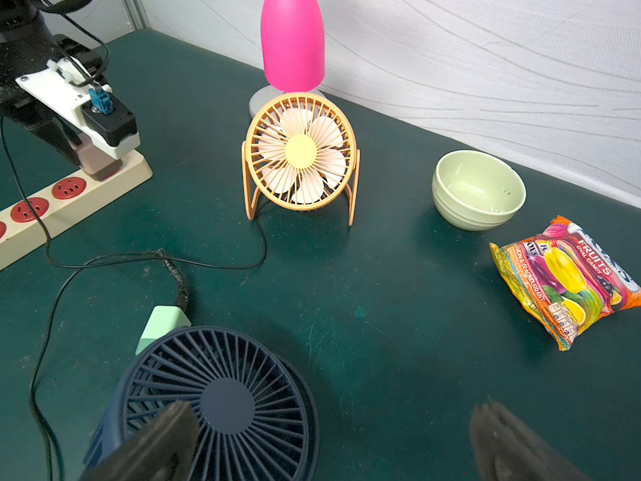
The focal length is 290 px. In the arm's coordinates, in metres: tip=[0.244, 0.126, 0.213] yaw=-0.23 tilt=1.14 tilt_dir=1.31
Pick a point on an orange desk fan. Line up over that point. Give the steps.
Orange desk fan: at (300, 154)
Where the gripper would land: (312, 471)
Gap right in the picture ~ -0.029 m
Gap up in the picture ~ 0.291 m
Picture right, in the arm's axes = (cos(yaw), sin(yaw)) = (cos(-0.23), sin(-0.23)) = (0.974, -0.228)
Picture up, in the arm's axes = (-sin(yaw), cos(yaw)) = (0.228, 0.974)
Move = gap right * picture right + gap up * picture up = -0.029 * (0.974, -0.228) + 0.291 * (0.228, 0.974) = (0.038, 0.290) m
Target = tip + move = (0.244, 0.126) + (0.038, 0.290) = (0.282, 0.416) m
Length of the move = sqrt(0.038**2 + 0.290**2) = 0.292 m
Lined up to begin with (within 0.02 m)? 0.292 >= 0.02, so no
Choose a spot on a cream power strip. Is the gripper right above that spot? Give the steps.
Cream power strip: at (5, 239)
Where the gripper would land: (312, 471)
Gap right in the picture ~ -0.354 m
Gap up in the picture ~ 0.191 m
Picture right, in the arm's axes = (cos(yaw), sin(yaw)) = (cos(-0.23), sin(-0.23)) = (0.974, -0.228)
Picture up, in the arm's axes = (-sin(yaw), cos(yaw)) = (0.228, 0.974)
Move = gap right * picture right + gap up * picture up = -0.354 * (0.974, -0.228) + 0.191 * (0.228, 0.974) = (-0.301, 0.267) m
Target = tip + move = (0.244, 0.126) + (-0.301, 0.267) = (-0.057, 0.393) m
Length of the move = sqrt((-0.301)**2 + 0.267**2) = 0.402 m
Lined up (within 0.02 m)? 0.402 >= 0.02, so no
